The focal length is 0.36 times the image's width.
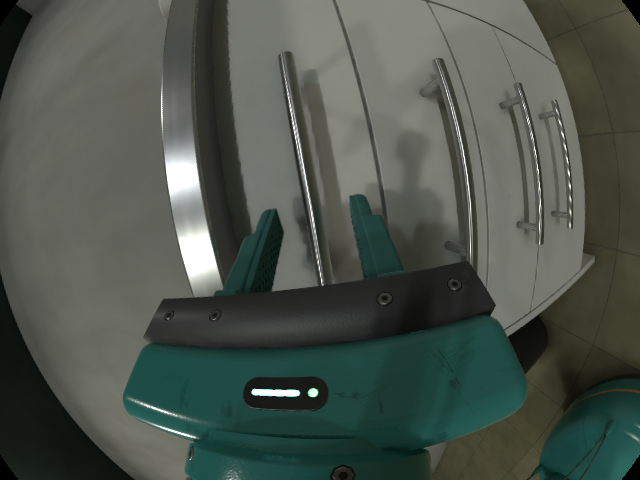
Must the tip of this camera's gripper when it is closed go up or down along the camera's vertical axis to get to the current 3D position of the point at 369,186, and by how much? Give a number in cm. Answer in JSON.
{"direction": "up", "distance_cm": 3.0}

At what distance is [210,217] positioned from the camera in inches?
5.77

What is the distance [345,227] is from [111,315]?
3.429ft

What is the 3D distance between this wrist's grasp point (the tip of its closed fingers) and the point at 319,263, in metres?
0.03

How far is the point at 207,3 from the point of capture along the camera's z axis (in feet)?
0.43

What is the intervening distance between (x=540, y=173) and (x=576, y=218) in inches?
11.24

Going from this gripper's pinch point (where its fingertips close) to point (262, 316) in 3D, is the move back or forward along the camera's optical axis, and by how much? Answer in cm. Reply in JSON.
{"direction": "back", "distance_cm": 9.0}

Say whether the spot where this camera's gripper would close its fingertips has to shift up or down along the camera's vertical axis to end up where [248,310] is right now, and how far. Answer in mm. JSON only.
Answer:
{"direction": "down", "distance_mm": 37}

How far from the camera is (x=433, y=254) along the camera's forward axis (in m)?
0.22

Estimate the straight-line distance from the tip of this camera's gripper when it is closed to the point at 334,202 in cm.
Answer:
4.7

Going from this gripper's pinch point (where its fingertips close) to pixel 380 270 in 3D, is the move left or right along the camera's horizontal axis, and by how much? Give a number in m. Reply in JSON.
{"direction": "right", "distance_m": 0.026}

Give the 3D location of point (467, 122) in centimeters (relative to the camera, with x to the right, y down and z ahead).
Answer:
(16.4, -13.1, 19.9)

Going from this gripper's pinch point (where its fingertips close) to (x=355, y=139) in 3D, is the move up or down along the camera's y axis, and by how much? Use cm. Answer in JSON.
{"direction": "up", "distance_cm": 7.1}

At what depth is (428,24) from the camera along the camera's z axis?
6.84 inches

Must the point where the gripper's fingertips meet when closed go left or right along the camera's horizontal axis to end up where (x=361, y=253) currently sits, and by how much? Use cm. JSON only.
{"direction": "right", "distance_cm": 2.2}

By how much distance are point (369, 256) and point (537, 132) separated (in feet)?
1.25

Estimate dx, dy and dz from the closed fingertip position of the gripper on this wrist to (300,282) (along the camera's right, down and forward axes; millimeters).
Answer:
(-14, 54, 49)

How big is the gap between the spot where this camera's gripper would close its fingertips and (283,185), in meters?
0.05

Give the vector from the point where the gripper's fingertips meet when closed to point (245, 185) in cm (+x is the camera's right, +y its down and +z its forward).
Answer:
(-5.8, -2.8, 3.0)

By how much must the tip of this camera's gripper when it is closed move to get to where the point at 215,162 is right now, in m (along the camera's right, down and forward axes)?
(-0.084, -0.048, 0.022)
